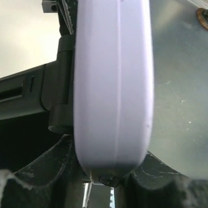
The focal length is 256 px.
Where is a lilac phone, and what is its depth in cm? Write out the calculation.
Position in the image: (115, 69)
Edge pixels: (73, 64), (153, 71)
Apparent size = √((153 − 73)² + (71 − 64)²) = 80 px
True size ≈ 2.4 cm
Distance = focal length × true size / apparent size = 256 × 2.4 / 80 = 7.7 cm
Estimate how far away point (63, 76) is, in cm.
11.6
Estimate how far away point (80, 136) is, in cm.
7.4
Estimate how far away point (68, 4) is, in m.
0.145
